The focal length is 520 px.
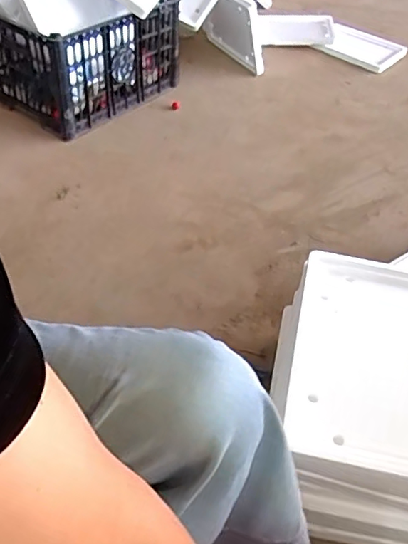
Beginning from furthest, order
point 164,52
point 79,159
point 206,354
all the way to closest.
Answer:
point 164,52 → point 79,159 → point 206,354

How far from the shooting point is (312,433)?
67.3 cm

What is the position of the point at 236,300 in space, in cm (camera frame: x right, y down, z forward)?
(7.0, 5.5, 111.1)

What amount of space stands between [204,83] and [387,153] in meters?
0.65

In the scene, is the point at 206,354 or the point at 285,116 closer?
the point at 206,354

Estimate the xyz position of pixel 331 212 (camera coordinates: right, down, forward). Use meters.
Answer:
(0.327, -0.154, 1.301)

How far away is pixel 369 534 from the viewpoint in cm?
75.5

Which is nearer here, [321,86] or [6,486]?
[6,486]

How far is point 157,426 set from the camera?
1.307 feet

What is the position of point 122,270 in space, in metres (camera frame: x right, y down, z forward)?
(-0.173, -0.009, 1.168)

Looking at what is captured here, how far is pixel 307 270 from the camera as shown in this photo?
0.85 metres

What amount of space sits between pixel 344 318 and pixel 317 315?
0.04 m

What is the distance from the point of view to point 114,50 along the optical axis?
1.41 meters

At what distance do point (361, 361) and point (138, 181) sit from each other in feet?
2.58

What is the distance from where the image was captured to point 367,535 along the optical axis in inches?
29.89

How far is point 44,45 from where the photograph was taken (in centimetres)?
126.6

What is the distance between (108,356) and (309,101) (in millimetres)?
1415

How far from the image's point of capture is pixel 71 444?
24.4cm

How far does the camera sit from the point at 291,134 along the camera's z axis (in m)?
1.51

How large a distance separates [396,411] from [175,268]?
0.58m

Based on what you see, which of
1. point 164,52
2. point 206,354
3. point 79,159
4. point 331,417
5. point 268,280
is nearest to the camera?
point 206,354

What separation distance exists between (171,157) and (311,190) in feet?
1.29
